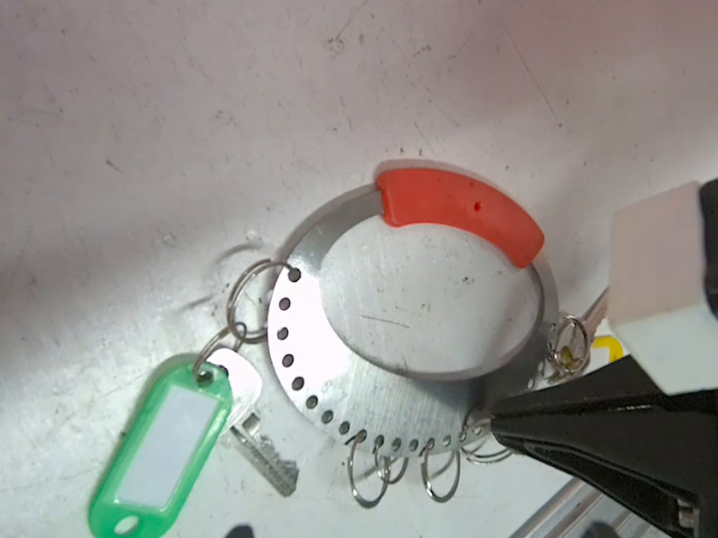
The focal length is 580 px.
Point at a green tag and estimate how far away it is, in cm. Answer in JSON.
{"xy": [183, 408], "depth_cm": 15.1}
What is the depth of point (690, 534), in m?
0.186
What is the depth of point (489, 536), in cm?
24.5
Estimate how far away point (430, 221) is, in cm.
19.4
